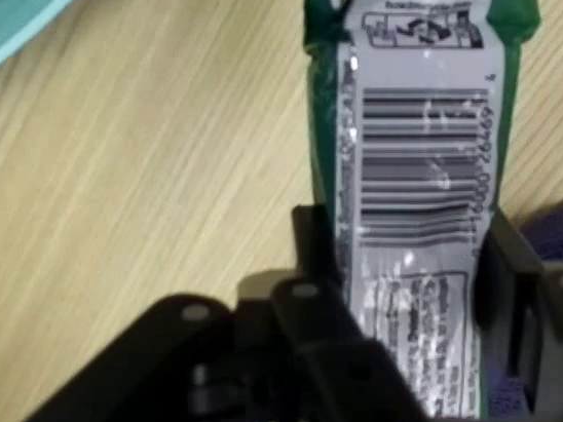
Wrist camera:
which farther pixel (x=257, y=198) or pixel (x=358, y=257) = pixel (x=257, y=198)
viewer distance to the wrapped bar at (x=421, y=155) = 15 cm
farther item, pixel (x=525, y=226) vs pixel (x=101, y=66) = pixel (x=525, y=226)
